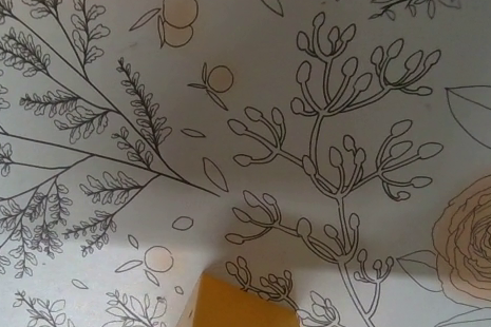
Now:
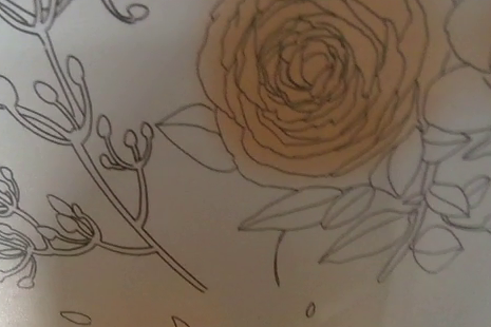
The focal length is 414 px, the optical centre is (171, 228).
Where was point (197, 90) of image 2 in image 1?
[429, 242]
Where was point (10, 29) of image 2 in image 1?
[319, 193]
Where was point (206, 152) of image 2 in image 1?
[425, 278]
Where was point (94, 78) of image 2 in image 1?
[365, 227]
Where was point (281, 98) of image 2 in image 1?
[481, 254]
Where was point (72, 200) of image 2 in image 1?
[326, 296]
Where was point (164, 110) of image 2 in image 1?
[404, 251]
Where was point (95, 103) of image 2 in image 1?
[361, 242]
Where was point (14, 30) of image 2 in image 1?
[322, 194]
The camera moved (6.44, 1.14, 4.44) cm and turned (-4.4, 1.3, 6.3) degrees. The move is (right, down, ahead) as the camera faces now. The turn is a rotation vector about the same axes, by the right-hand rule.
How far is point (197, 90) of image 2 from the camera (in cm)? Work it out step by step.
Match in image 1: (429, 242)
Lens distortion: small
Corrected for the turn = (429, 242) rotated by (4.4, -1.3, -6.3) degrees = (415, 183)
Parallax in x = 415 - 197 = 218 px
Pixels from centre = 415 - 171 = 244 px
Depth = (focal length × move right - pixels from centre × move ahead) / parallax = (414 × 6.44 - 244 × 4.44) / 218 = (2666.16 - 1083.36) / 218 = 1582.8 / 218 = 7.3 cm
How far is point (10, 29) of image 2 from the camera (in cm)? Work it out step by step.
Match in image 1: (319, 193)
Lens distortion: small
Corrected for the turn = (319, 193) rotated by (4.4, -1.3, -6.3) degrees = (304, 146)
Parallax in x = 304 - 10 = 294 px
Pixels from centre = 304 - 171 = 133 px
Depth = (focal length × move right - pixels from centre × move ahead) / parallax = (414 × 6.44 - 133 × 4.44) / 294 = (2666.16 - 590.52) / 294 = 2075.64 / 294 = 7.1 cm
